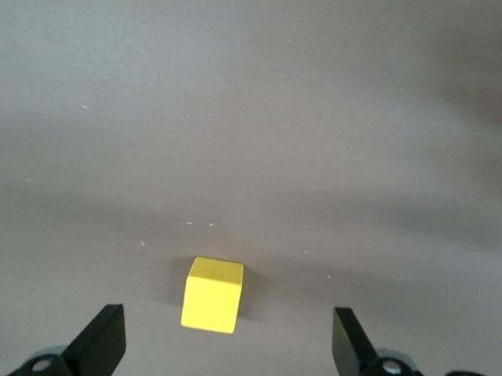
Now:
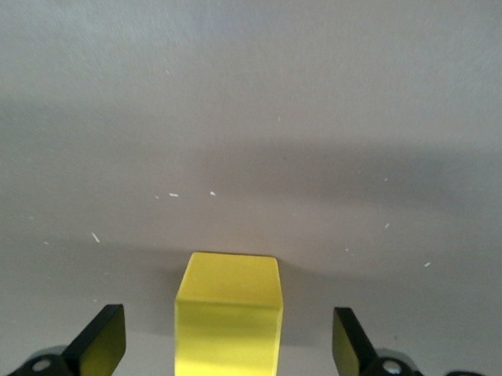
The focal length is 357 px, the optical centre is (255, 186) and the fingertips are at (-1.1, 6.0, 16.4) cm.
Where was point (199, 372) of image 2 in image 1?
[195, 318]
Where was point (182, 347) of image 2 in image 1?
[187, 303]
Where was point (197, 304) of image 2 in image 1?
[200, 280]
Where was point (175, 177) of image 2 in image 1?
[191, 213]
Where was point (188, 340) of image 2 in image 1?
[192, 300]
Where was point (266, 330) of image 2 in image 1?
[233, 299]
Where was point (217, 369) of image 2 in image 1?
[205, 317]
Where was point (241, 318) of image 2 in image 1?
[221, 291]
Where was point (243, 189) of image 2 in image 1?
[228, 224]
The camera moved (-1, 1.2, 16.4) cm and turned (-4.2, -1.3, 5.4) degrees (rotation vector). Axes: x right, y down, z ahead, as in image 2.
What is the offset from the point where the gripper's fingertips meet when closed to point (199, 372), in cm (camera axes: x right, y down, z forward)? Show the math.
In image 1: (195, 318)
Lens distortion: small
Without the rotation = (195, 318) rotated by (4.2, 1.3, -5.4) degrees = (216, 293)
Disparity in y = 293 - 372 = -79 px
Pixels from centre = 293 - 186 = 107 px
Depth = (focal length · move down - pixels from centre · move ahead) / disparity = (357 · 1.2 - 107 · 16.4) / (-79) = (428.4 - 1754.8) / (-79) = -1326.4 / (-79) = 16.8 cm
Right of the camera = (x - centre x) · depth / focal length = (199 - 255) · 16.8 / 357 = -2.6 cm
Down from the camera = (y - centre y) · depth / focal length = (372 - 186) · 16.8 / 357 = 8.8 cm
From the fingertips = (right, down, depth) - fingertips = (-2.6, 8.8, 16.8) - (-1.1, 6.0, 16.4) = (-1.5, 2.8, 0.4) cm
If I closed now, would that point be between the fingertips? no
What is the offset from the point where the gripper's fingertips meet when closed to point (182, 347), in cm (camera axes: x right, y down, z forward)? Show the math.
In image 1: (187, 303)
Lens distortion: small
Without the rotation = (187, 303) rotated by (4.2, 1.3, -5.4) degrees = (207, 280)
Disparity in y = 280 - 347 = -67 px
Pixels from centre = 280 - 186 = 94 px
Depth = (focal length · move down - pixels from centre · move ahead) / disparity = (357 · 1.2 - 94 · 16.4) / (-67) = (428.4 - 1541.6) / (-67) = -1113.2 / (-67) = 16.6 cm
Right of the camera = (x - centre x) · depth / focal length = (182 - 255) · 16.6 / 357 = -3.4 cm
Down from the camera = (y - centre y) · depth / focal length = (347 - 186) · 16.6 / 357 = 7.5 cm
From the fingertips = (right, down, depth) - fingertips = (-3.4, 7.5, 16.6) - (-1.1, 6.0, 16.4) = (-2.3, 1.5, 0.2) cm
If I closed now, would that point be between the fingertips? maybe
